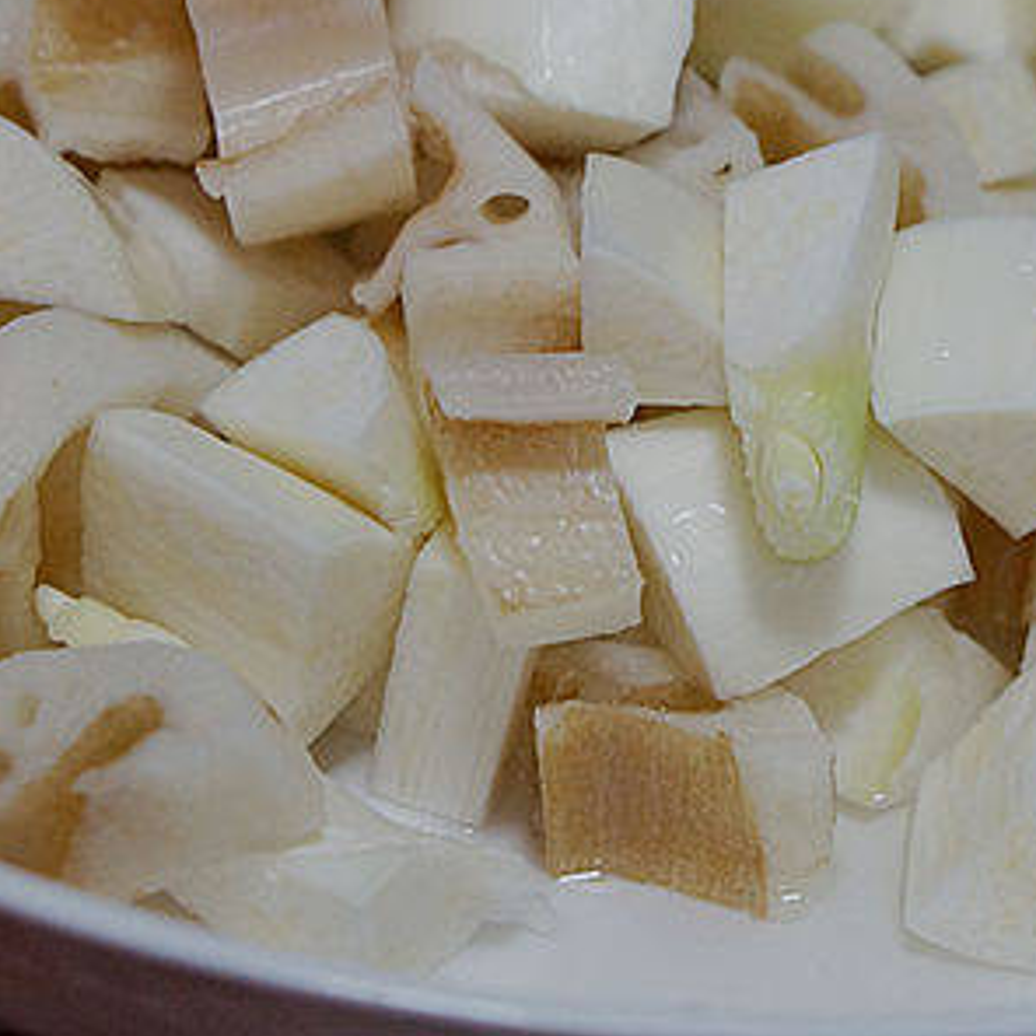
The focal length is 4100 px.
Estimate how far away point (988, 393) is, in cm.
32.6
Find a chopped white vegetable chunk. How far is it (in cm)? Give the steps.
Location: (806, 330)
Edge pixels: (792, 558), (817, 152)
Apparent span = sqrt((817 - 792)**2 + (558 - 152)**2) = 407 px
Real span ~ 3.2 cm
Distance from the camera = focal length * real span / apparent span = 4100 * 3.2 / 407 = 32.2 cm
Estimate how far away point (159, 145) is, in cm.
33.6
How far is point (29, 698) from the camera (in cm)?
29.4
